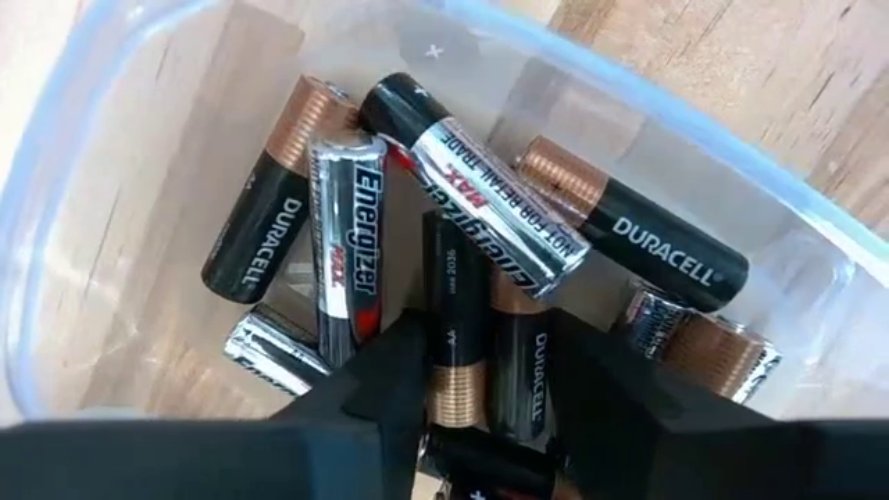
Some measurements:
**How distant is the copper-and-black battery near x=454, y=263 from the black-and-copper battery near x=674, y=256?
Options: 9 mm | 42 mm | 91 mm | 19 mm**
42 mm

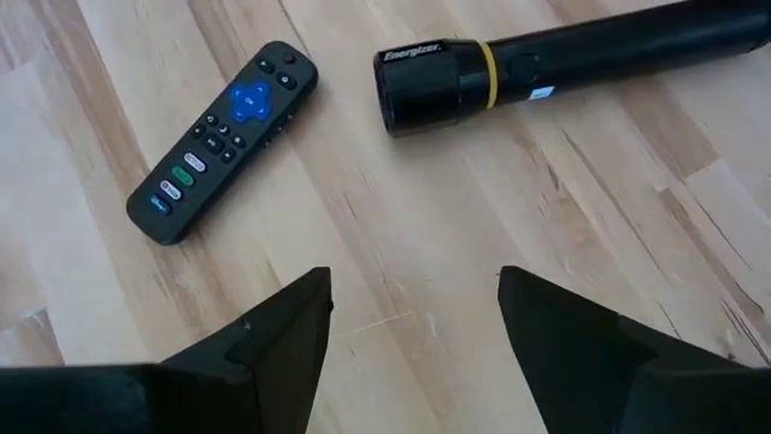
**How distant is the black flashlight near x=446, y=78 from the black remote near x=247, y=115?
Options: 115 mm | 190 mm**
115 mm

